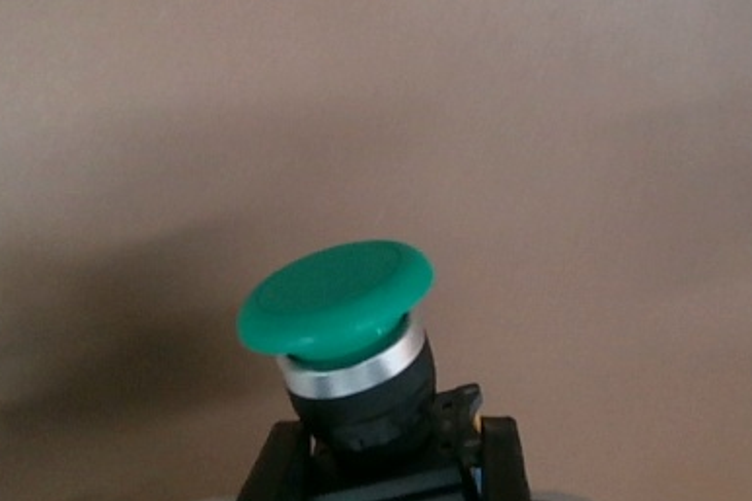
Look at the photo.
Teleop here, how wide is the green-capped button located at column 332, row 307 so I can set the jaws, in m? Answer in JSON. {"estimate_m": 0.037}
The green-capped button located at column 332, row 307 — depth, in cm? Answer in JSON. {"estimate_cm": 13.7}
